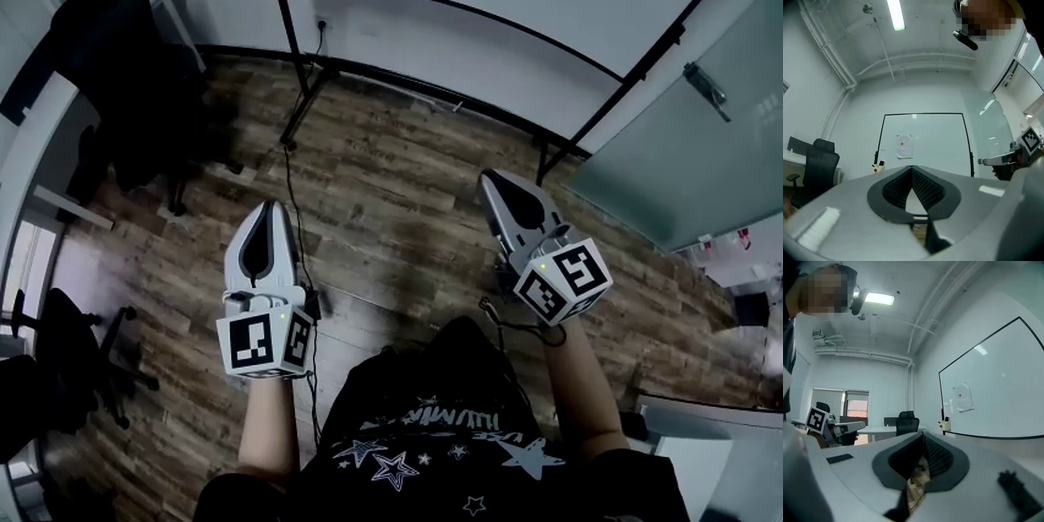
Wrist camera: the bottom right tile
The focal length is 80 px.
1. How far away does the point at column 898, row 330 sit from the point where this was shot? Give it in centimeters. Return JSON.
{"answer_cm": 229.5}
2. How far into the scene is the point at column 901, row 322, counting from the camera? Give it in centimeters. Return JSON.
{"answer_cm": 201.0}
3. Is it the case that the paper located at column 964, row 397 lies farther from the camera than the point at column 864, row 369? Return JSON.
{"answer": false}
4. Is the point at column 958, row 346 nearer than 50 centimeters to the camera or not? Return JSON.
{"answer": false}
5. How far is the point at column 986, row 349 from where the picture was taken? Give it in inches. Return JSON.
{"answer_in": 19.7}
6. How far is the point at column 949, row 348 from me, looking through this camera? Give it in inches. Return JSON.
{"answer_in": 55.3}
